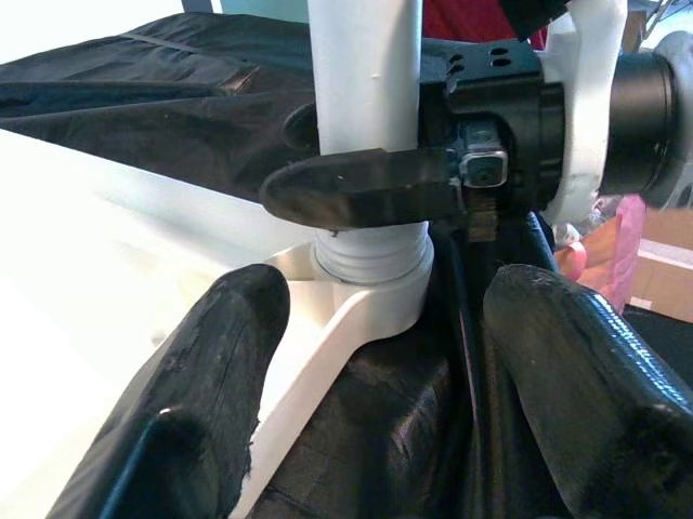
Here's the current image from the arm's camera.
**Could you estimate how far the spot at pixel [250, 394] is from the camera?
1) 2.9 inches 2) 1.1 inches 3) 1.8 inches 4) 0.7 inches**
1

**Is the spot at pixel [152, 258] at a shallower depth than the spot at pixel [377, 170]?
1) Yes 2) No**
2

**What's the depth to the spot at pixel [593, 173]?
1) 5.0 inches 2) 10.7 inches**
1

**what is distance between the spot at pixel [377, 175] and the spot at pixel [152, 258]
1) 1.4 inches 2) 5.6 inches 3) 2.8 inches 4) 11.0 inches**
2

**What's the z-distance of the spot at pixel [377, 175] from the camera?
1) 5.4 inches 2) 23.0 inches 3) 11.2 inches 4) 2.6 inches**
1

